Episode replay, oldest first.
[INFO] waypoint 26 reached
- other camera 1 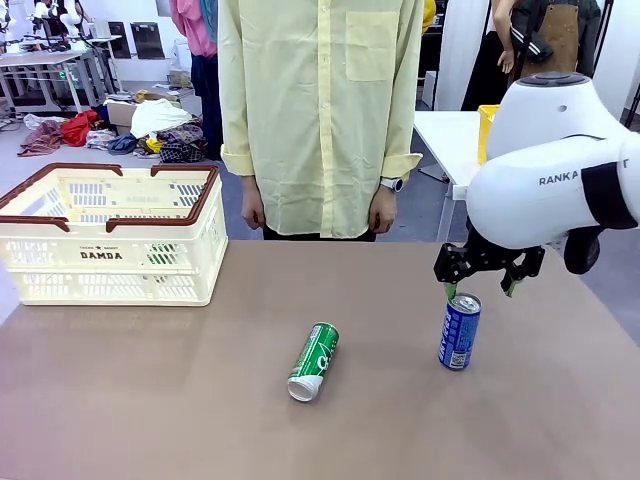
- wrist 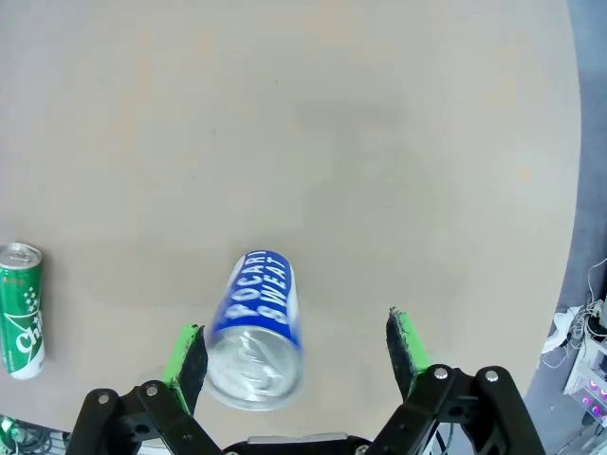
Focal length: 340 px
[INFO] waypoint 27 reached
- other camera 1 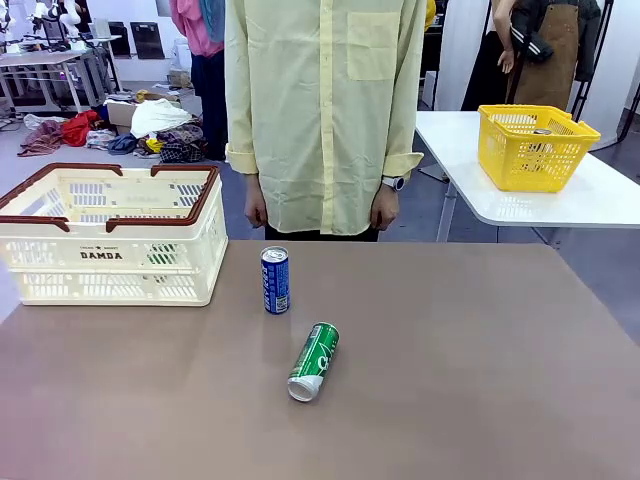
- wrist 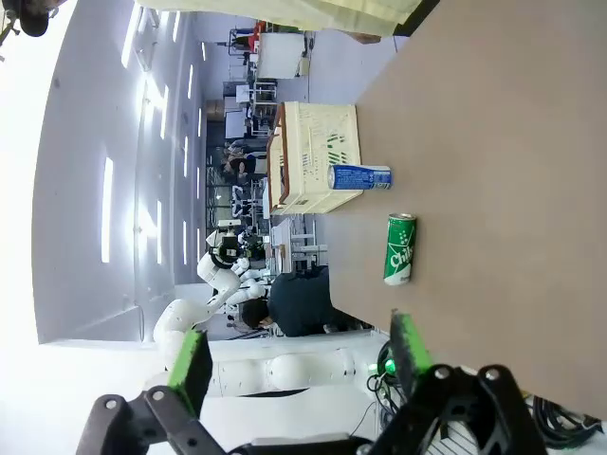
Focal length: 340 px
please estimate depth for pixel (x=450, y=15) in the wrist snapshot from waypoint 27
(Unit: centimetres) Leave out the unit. 43.8
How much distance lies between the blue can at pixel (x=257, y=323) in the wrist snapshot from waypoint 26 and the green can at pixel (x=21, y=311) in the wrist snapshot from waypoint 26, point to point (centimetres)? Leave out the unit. 25.1
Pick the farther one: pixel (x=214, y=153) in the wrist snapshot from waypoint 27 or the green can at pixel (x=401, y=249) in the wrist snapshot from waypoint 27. pixel (x=214, y=153) in the wrist snapshot from waypoint 27
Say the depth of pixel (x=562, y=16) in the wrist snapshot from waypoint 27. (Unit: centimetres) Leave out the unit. 24.0
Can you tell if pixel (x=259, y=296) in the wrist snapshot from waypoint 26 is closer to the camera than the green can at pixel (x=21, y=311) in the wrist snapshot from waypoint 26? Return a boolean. True
